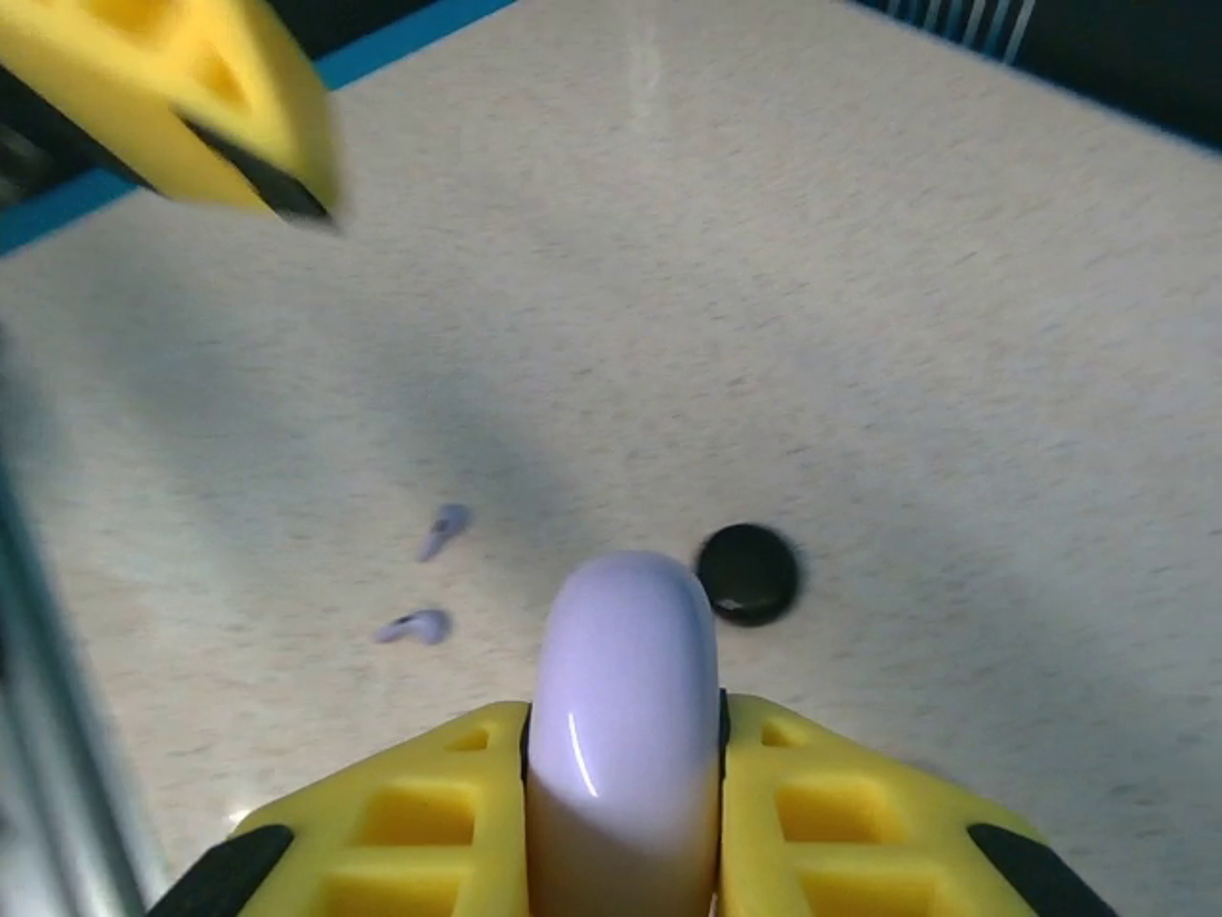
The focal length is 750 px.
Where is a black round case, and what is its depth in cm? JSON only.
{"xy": [745, 572], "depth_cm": 33.7}
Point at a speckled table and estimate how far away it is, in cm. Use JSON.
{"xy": [862, 289], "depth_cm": 44.5}
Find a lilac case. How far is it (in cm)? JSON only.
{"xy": [627, 707], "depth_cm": 7.4}
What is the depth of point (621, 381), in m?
0.426
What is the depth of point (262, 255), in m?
0.521
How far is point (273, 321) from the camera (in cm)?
48.3
